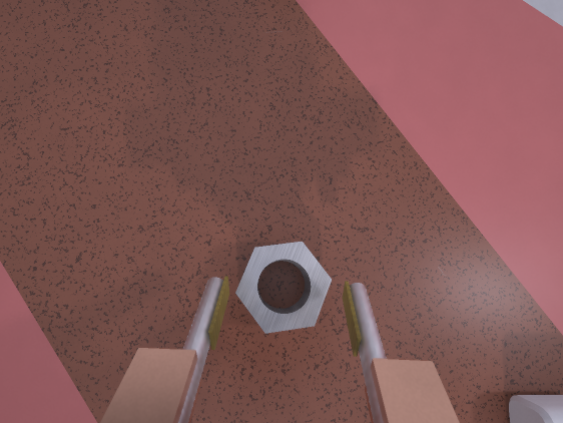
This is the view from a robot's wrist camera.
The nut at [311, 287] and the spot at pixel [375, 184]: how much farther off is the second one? 3.3 centimetres.
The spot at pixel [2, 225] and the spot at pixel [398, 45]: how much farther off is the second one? 3.6 centimetres.
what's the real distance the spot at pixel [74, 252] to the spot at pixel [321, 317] 13.1 centimetres.
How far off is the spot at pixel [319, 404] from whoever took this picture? 14.7 centimetres.
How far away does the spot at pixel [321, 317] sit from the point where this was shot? 15.5 centimetres.
